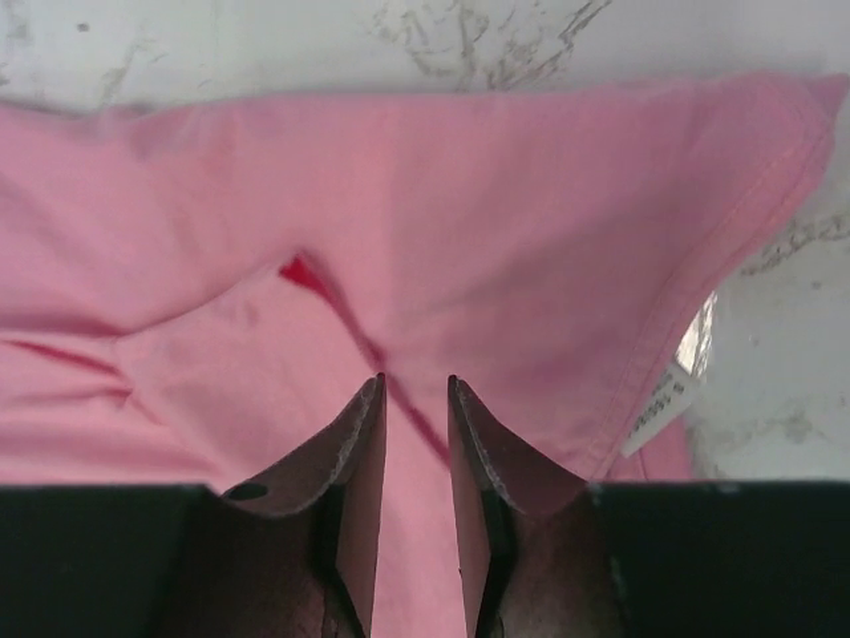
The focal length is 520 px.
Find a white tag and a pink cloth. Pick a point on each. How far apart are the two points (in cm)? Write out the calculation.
White tag: pixel (674, 392), depth: about 15.8 cm
Pink cloth: pixel (526, 245), depth: about 15.6 cm
Difference in the image plane: about 6.4 cm
Depth difference = 15.8 - 15.6 = 0.2 cm
Total distance = sqrt(difference in the image plane^2 + depth difference^2) = sqrt(6.4^2 + 0.2^2) = 6.4 cm
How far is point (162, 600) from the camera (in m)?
0.033
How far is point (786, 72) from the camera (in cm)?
13.3
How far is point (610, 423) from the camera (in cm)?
16.0
